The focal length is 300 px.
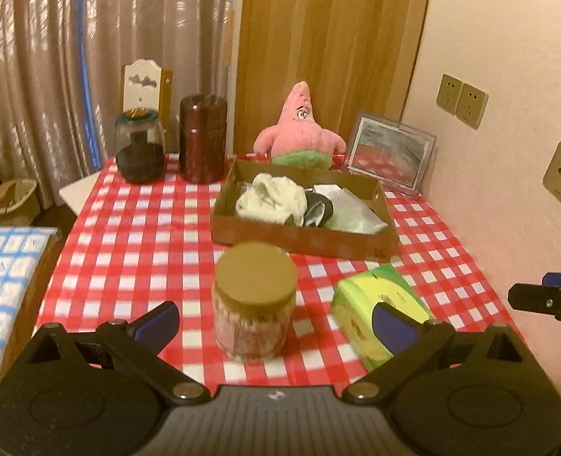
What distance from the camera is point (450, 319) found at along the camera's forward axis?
0.444m

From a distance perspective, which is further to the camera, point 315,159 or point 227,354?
point 315,159

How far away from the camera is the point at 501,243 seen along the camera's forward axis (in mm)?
495

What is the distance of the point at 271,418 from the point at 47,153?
2059mm

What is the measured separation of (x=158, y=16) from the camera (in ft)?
3.732

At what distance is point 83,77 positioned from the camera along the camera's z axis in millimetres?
1211

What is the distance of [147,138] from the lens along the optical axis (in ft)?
2.007

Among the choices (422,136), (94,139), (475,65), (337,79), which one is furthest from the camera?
(94,139)

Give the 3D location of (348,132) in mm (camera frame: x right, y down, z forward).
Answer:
(202, -284, 841)

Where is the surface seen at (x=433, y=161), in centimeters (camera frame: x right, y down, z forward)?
(41.0, -17.7, 71.5)

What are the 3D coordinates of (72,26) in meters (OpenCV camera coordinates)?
(-1.056, -1.038, 0.977)

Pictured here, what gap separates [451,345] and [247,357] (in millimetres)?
317

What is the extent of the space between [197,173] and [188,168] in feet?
0.084

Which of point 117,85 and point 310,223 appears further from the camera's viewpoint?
point 117,85

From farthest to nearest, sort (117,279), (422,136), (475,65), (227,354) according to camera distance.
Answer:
(422,136), (475,65), (117,279), (227,354)

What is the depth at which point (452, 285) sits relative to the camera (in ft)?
1.668

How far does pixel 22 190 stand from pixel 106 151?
2.275 ft

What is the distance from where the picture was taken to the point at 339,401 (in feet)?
0.183

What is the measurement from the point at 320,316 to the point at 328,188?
1.028ft

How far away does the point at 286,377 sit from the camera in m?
0.358

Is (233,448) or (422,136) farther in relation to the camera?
(422,136)

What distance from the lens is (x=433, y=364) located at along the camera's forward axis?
0.239 ft

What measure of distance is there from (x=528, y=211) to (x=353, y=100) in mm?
549
